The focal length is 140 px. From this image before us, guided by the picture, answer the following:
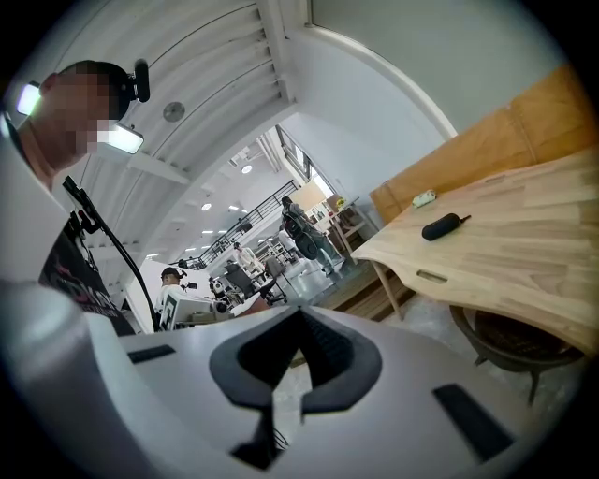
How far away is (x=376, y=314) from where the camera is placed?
1070 millimetres

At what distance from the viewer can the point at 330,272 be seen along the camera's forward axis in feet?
7.755

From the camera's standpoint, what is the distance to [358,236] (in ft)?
9.279

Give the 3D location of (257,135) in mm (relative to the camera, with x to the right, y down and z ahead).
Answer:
(-599, -1490, 1784)

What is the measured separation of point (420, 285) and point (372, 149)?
4.443ft

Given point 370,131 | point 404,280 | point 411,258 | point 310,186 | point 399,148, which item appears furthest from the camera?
point 310,186

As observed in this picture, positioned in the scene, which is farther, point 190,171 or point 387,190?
point 190,171

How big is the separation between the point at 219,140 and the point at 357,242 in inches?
117.11

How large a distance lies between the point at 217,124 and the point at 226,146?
32.6cm

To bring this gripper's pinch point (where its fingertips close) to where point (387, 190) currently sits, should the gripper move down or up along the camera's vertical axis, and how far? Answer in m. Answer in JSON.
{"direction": "up", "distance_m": 0.529}

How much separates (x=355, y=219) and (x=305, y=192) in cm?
163.2

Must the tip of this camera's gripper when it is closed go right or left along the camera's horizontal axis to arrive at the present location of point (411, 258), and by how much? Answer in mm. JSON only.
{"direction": "right", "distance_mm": 440}

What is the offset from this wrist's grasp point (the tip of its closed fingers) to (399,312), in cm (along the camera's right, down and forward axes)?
(82.1, 56.9, 81.5)

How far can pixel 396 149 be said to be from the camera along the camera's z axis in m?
0.911

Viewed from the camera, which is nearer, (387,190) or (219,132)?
(387,190)

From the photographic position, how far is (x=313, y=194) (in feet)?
12.013

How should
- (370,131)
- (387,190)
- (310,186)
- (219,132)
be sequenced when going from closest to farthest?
1. (370,131)
2. (387,190)
3. (219,132)
4. (310,186)

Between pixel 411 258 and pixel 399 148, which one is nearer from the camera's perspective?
pixel 411 258

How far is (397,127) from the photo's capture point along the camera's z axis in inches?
29.78

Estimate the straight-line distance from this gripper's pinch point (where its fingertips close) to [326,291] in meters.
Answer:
1.959

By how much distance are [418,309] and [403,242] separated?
782 mm

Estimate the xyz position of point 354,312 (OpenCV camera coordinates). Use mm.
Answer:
(563, 778, 1277)

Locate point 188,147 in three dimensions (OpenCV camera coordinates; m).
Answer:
(-1.464, -1.186, 1.416)

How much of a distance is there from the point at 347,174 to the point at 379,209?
2.424 ft

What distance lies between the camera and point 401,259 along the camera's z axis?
50.4 cm

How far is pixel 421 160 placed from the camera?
2.382 feet

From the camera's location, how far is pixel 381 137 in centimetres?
96.0
